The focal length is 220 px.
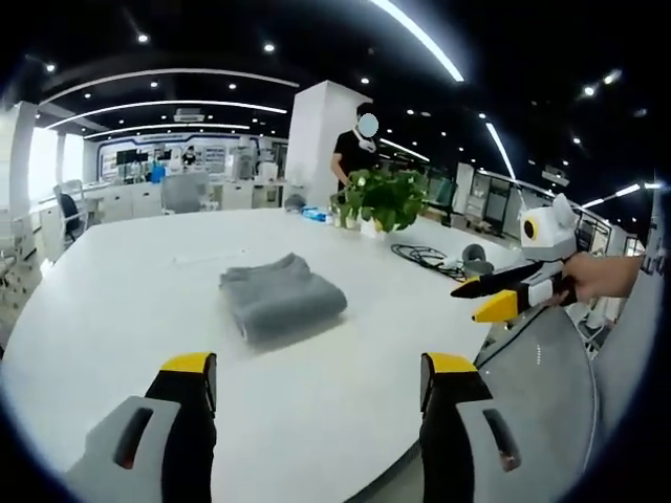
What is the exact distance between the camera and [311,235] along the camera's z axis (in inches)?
33.16

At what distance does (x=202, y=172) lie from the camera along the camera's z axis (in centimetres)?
222.3

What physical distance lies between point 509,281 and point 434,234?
43.01 inches

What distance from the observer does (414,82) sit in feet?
8.470

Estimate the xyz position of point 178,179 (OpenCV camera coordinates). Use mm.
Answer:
(-1633, -835, 1941)

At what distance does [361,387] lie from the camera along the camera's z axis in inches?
9.89

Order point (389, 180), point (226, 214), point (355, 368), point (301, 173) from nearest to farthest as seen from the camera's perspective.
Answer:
point (355, 368), point (389, 180), point (226, 214), point (301, 173)

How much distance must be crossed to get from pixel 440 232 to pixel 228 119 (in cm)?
632.8

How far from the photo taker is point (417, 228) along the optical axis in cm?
129.6

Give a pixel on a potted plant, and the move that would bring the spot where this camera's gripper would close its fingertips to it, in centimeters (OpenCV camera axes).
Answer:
[388,198], offset (22.4, -26.0, 65.3)

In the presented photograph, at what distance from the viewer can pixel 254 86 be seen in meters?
3.421

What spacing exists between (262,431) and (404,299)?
40.1cm

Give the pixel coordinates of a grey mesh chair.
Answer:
(545, 388)

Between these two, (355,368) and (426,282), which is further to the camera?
(426,282)

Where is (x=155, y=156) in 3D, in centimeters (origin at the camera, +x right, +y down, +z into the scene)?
(-440.8, -254.3, 400.3)

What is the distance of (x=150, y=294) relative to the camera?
1.104 feet

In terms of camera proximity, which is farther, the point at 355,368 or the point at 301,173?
the point at 301,173

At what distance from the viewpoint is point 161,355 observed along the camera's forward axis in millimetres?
224

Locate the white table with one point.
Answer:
[115, 315]

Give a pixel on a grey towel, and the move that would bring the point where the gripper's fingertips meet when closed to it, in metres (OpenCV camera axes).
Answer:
[282, 299], offset (-0.069, 0.018, 0.222)

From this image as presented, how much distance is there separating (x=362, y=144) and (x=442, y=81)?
238.9cm

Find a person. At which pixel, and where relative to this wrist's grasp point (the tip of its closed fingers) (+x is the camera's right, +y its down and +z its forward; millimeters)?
(350, 158), offset (189, -841, 1565)
